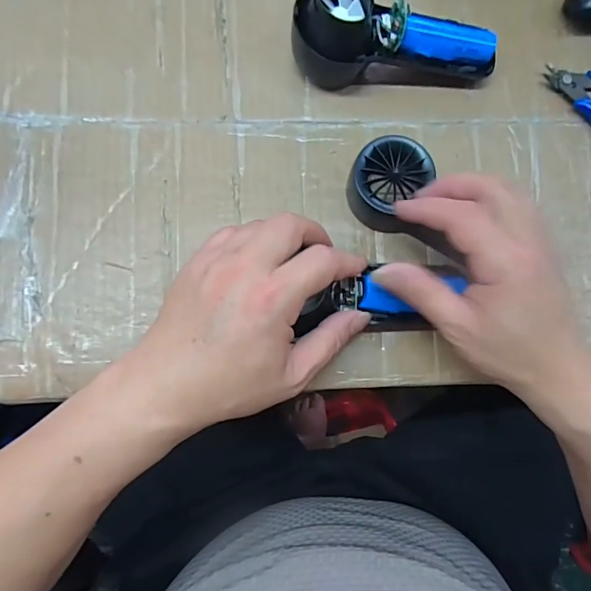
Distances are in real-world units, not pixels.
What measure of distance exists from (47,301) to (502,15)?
40.4cm

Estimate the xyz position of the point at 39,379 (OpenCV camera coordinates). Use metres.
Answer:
(-0.165, 0.057, 0.310)

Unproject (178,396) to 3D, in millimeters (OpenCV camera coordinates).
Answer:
(-56, 51, 225)

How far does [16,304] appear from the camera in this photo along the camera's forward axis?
0.319 meters

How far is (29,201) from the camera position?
330 millimetres

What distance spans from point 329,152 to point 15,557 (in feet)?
0.986

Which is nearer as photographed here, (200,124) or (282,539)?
(282,539)

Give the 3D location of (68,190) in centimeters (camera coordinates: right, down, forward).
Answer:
(-15.5, -7.2, 33.1)

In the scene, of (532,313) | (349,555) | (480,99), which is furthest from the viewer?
(480,99)

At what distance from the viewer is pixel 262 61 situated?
34.1cm

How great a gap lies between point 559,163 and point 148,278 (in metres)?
0.320

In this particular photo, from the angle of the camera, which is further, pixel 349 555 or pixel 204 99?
pixel 204 99

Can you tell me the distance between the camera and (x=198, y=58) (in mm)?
344

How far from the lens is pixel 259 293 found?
22.7 cm

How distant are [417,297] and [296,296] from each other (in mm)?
71

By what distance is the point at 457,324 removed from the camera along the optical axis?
23.6 cm

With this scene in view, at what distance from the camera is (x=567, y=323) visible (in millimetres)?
215

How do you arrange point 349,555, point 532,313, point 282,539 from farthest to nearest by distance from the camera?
1. point 282,539
2. point 349,555
3. point 532,313

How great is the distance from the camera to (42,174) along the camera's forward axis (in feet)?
1.094

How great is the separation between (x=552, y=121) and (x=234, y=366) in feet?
1.009

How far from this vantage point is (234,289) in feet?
0.761

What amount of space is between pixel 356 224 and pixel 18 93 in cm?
25.8

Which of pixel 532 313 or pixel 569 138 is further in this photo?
pixel 569 138
